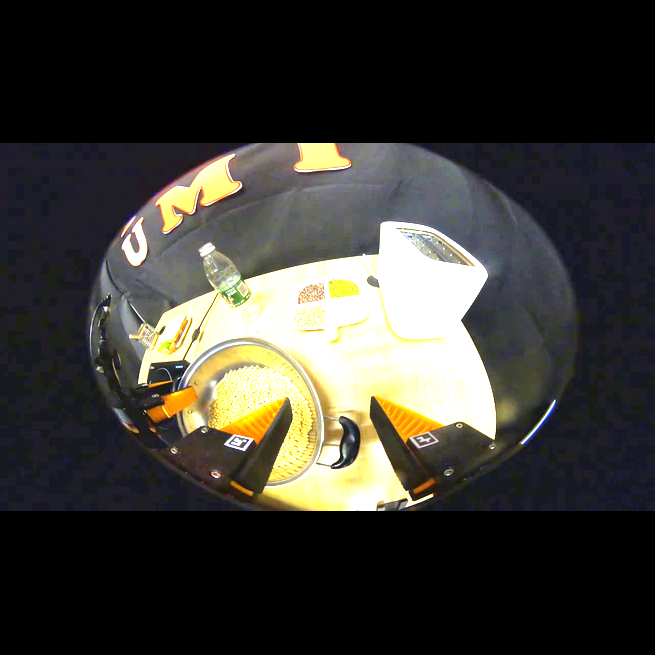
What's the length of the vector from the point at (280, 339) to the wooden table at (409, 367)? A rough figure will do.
252 mm.
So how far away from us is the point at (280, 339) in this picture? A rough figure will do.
340 mm.
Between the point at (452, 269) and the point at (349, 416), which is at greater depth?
The point at (349, 416).
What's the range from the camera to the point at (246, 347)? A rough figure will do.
259 mm.
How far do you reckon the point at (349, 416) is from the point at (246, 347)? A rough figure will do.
204 mm.
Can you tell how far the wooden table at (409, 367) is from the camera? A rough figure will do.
242 mm.
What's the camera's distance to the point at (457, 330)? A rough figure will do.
249 mm.
